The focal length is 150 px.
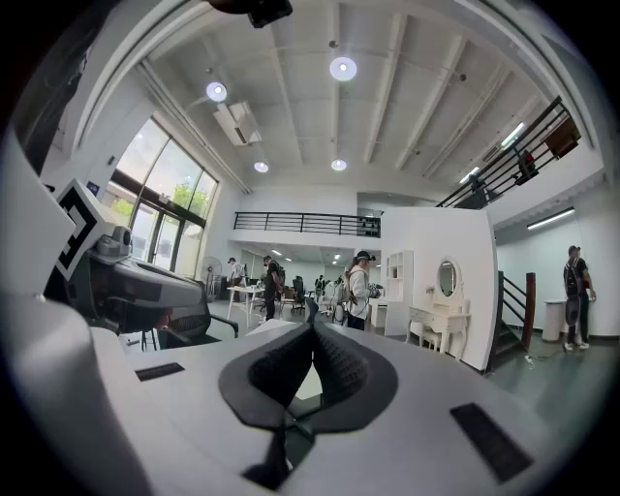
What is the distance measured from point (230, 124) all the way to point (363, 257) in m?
5.775

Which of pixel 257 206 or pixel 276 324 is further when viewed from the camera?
pixel 257 206

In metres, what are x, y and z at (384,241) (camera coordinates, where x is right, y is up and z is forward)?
(2.525, 0.308, 5.128)

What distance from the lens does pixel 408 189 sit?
594.9 cm

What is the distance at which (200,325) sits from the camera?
1.116 meters

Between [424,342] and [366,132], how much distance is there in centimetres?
678.0

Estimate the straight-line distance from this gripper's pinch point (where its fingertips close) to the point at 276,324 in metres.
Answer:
1.216

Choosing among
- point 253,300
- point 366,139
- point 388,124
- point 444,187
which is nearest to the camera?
point 253,300

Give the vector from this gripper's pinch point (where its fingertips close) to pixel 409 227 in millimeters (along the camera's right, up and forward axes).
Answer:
(2428, 646, 3301)

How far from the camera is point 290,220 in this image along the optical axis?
606.2cm

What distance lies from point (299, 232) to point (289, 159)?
3.459 meters

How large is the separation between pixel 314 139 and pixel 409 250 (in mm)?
5285

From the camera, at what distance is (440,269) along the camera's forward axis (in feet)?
7.047

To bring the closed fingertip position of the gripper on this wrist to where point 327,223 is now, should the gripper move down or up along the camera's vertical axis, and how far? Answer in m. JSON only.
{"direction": "up", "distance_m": 1.150}

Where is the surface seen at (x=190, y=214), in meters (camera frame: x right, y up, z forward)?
(-4.280, 1.216, 4.071)

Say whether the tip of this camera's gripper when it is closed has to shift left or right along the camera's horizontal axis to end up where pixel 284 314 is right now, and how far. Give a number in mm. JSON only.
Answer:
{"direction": "left", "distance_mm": 952}

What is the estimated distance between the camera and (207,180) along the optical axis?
4.700 metres

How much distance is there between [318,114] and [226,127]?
3.227m

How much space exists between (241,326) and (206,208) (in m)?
4.699

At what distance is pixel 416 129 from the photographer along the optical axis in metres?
3.940

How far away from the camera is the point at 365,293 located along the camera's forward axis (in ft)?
5.965

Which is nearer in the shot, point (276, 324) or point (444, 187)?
point (276, 324)

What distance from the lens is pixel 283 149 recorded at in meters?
5.497

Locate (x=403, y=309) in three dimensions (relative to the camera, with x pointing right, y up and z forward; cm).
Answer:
(199.8, -135.3, 292.5)

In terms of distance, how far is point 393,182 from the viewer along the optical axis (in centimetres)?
607.4

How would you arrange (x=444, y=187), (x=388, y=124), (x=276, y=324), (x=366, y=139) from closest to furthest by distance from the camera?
(x=276, y=324) → (x=388, y=124) → (x=366, y=139) → (x=444, y=187)

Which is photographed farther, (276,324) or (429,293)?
(429,293)
